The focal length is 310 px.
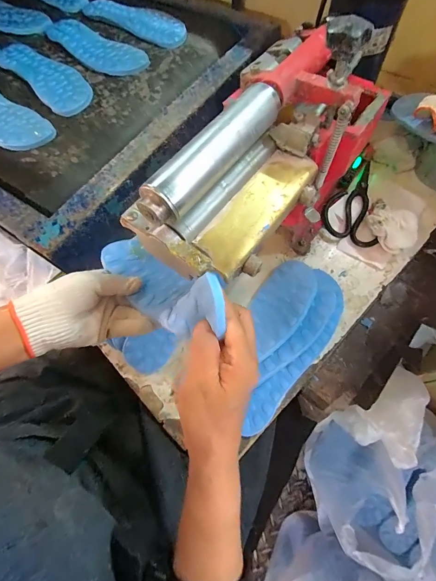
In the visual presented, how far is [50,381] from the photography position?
460mm

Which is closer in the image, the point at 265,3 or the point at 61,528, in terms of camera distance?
the point at 61,528

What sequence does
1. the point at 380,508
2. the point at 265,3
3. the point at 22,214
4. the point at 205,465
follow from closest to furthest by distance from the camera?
the point at 205,465, the point at 22,214, the point at 265,3, the point at 380,508

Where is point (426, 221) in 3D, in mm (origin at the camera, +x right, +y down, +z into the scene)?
(352, -118, 499)

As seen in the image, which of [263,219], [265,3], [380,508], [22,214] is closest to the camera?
[263,219]

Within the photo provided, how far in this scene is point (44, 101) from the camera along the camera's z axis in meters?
0.520

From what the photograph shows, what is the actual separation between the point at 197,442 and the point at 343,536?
486 millimetres

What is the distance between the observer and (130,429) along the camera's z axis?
42.6cm

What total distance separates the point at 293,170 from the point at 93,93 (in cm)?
42.2

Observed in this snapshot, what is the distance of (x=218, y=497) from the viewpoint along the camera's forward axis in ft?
0.796

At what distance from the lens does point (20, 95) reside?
55.7 centimetres

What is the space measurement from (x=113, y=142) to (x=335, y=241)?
39.0 centimetres

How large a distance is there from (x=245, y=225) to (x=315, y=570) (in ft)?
2.376

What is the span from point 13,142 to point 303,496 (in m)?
1.056

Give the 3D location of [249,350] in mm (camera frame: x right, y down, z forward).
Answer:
(26, 47, 255)

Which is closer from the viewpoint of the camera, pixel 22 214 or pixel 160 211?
pixel 160 211

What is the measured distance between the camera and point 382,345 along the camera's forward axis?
453mm

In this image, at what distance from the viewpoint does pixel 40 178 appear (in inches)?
17.83

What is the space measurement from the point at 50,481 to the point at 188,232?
24.3 cm

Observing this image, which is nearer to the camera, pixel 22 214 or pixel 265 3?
pixel 22 214

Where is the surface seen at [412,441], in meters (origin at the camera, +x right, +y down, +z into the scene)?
(0.342, 0.261, 0.554)

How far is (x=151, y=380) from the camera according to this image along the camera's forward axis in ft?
1.462

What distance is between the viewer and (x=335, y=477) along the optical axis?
630mm
